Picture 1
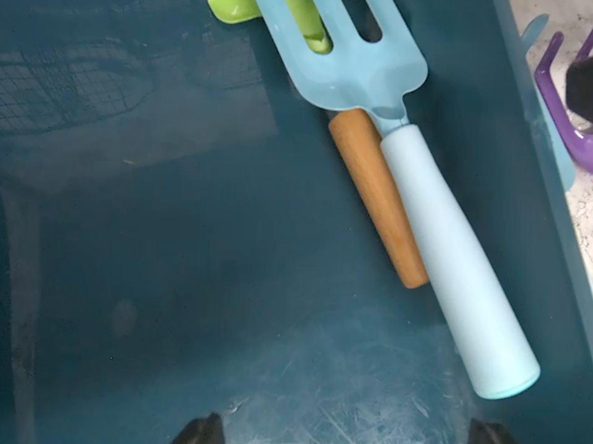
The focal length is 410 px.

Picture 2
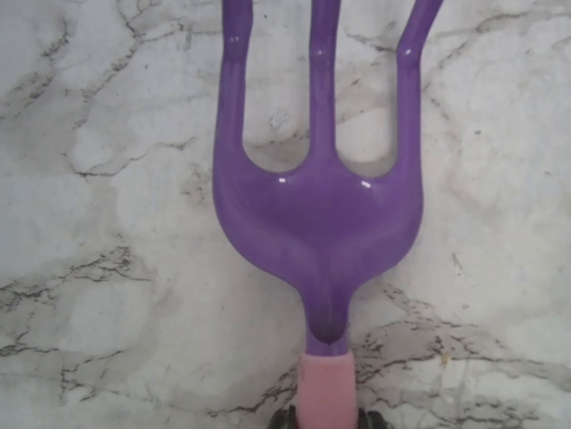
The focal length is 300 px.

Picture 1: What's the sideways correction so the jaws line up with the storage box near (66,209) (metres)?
left: 0.111

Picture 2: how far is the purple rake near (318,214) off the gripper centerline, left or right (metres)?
left: 0.001

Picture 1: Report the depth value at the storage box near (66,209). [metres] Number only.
0.167

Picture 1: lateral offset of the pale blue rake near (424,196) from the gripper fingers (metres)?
right: 0.033

